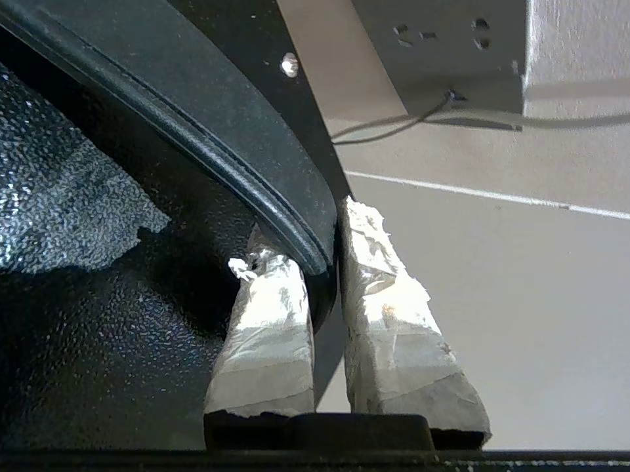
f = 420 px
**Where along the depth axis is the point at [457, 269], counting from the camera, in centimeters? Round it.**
55 cm

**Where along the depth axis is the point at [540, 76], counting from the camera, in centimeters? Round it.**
27 cm

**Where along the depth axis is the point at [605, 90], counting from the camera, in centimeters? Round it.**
27 cm

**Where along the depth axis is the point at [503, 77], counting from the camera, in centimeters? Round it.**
28 cm

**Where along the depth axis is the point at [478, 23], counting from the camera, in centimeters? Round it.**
24 cm

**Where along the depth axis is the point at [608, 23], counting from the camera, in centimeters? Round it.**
22 cm

